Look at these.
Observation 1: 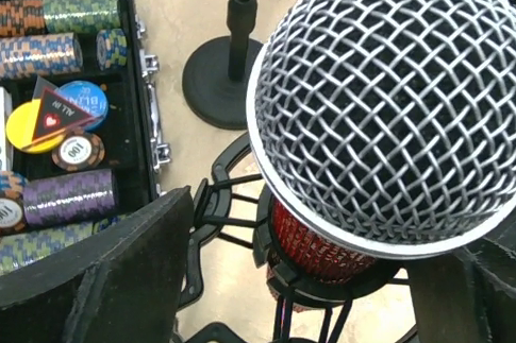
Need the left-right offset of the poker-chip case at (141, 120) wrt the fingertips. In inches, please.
I'd say 6.2 inches to the left.

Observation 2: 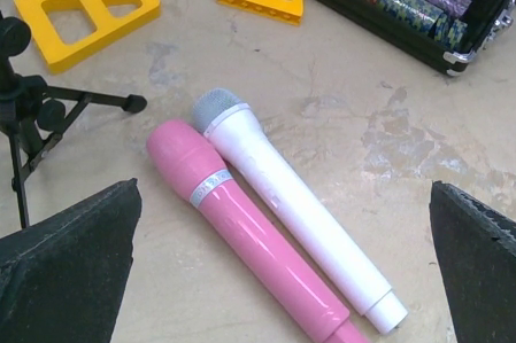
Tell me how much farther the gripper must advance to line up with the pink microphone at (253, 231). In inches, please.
3.5 inches or so.

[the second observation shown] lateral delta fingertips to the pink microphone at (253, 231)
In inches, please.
Roughly 1.3 inches to the left.

